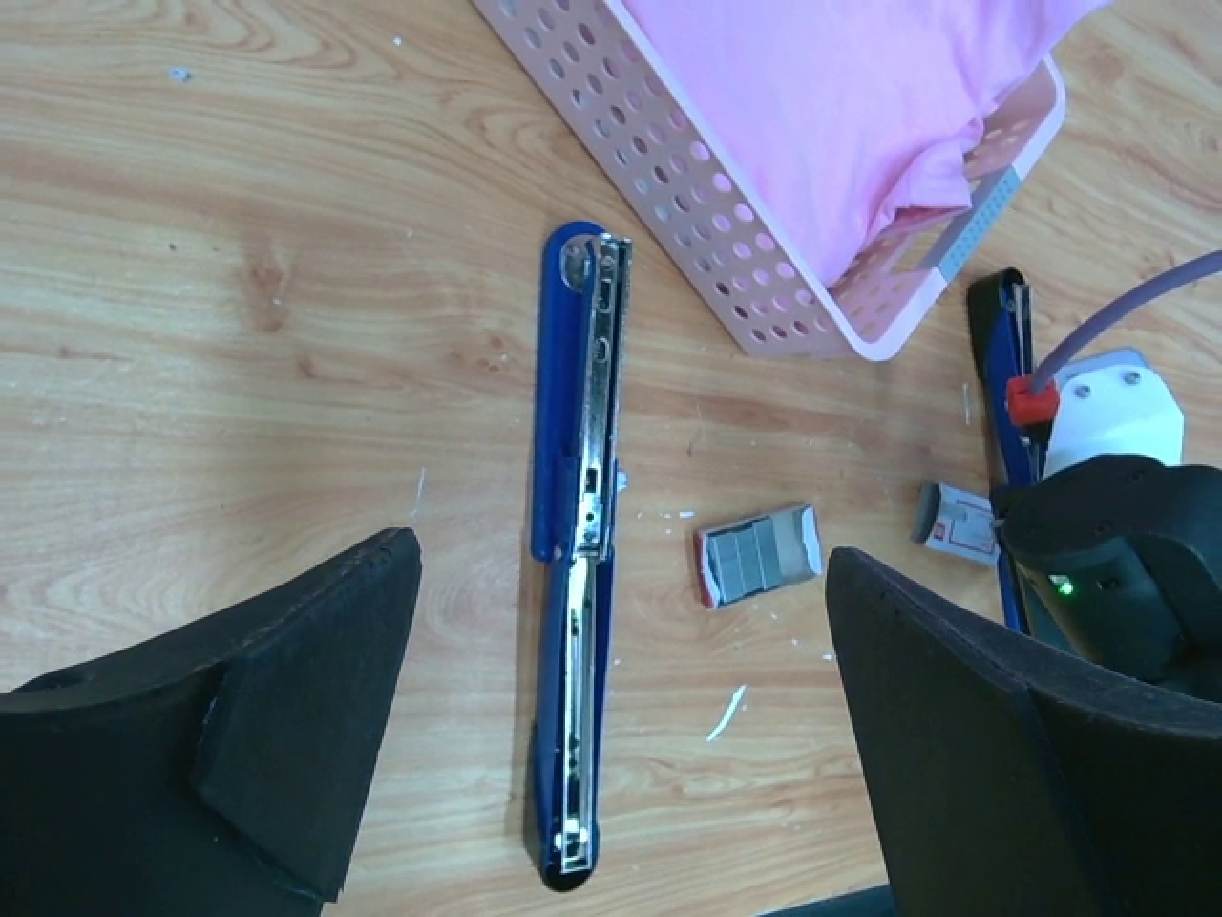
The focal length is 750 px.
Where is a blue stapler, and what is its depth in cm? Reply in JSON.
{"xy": [587, 262], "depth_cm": 32.2}
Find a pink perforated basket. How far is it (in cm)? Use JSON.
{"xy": [583, 48], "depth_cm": 28.8}
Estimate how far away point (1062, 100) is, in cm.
38.0
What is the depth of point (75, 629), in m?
0.254
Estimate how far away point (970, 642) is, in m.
0.094
